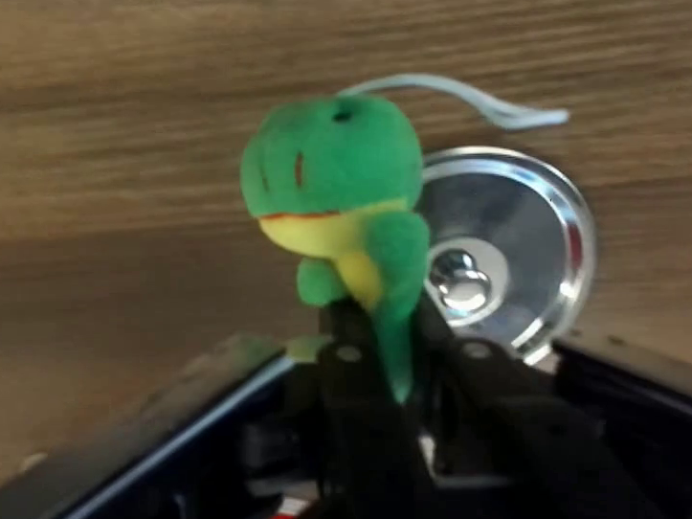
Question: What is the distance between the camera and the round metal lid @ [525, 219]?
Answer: I'd say 0.237 m.

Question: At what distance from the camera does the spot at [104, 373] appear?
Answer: Looks like 0.252 m.

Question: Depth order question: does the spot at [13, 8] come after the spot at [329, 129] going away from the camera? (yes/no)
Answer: yes

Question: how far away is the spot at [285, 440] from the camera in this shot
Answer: That's 0.118 m.

